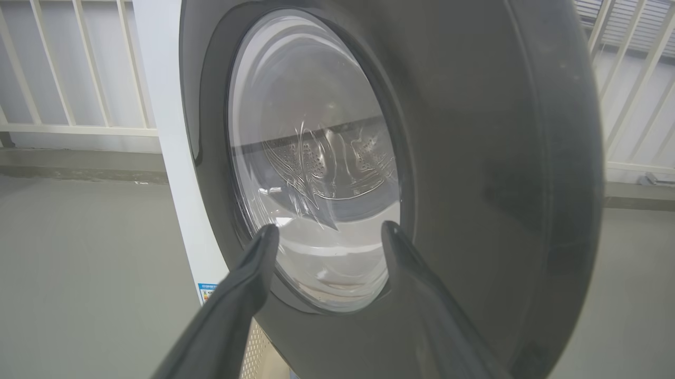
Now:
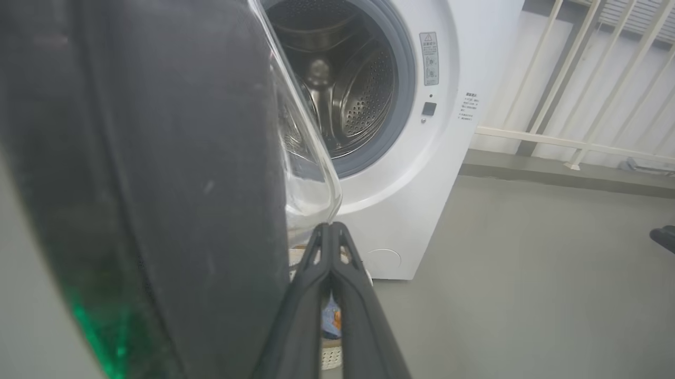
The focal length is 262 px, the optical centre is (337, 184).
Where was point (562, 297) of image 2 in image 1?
[600, 330]
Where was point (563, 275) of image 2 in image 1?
[598, 304]
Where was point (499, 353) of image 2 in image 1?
out of view
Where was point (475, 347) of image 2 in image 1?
out of view
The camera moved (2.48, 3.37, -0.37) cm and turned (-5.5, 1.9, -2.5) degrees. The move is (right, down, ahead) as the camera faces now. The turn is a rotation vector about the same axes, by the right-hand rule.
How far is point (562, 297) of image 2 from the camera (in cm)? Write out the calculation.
Match in image 1: (600, 330)
Lens distortion: too large to triangulate
Estimated depth ~ 71.5 cm
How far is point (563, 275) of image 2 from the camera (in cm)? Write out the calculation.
Match in image 1: (598, 304)
Lens distortion: too large to triangulate
Estimated depth ~ 79.1 cm
